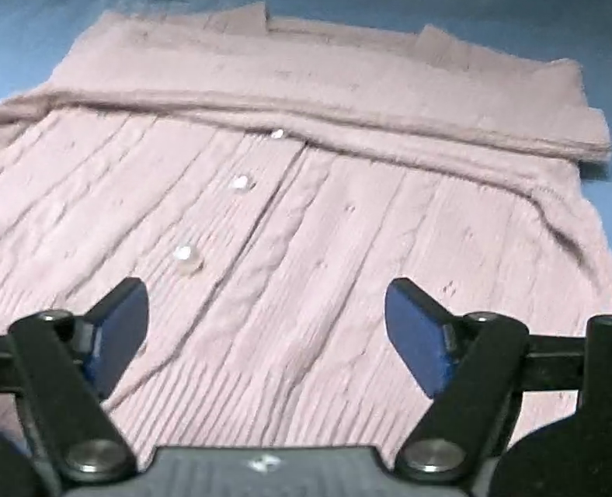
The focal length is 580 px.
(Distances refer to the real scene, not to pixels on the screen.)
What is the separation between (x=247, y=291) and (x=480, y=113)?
0.693ft

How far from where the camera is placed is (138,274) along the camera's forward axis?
270mm

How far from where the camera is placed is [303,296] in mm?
270

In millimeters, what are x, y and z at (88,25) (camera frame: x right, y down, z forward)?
(-228, -229, 538)

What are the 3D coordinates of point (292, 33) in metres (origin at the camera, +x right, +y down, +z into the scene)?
(-0.011, -0.199, 0.508)

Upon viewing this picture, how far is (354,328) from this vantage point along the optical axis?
0.835ft

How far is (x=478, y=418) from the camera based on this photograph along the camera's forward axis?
7.0 centimetres

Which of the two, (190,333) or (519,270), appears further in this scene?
(519,270)

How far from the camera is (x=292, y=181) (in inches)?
13.38

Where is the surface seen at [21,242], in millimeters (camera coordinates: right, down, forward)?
(-152, 1, 283)

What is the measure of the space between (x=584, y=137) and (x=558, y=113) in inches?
1.59

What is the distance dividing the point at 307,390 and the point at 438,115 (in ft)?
0.719

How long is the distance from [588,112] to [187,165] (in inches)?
11.14

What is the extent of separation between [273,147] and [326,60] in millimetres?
101

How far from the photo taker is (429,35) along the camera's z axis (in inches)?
19.44

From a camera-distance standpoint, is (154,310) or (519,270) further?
(519,270)

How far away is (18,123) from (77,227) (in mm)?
141

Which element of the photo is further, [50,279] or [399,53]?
[399,53]

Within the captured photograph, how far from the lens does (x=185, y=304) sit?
0.258m

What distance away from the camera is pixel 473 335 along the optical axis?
0.323ft

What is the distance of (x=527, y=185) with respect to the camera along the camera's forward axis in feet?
1.077

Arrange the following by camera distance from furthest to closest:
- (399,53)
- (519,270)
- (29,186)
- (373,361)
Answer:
1. (399,53)
2. (29,186)
3. (519,270)
4. (373,361)

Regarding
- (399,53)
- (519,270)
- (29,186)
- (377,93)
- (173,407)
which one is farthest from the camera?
(399,53)
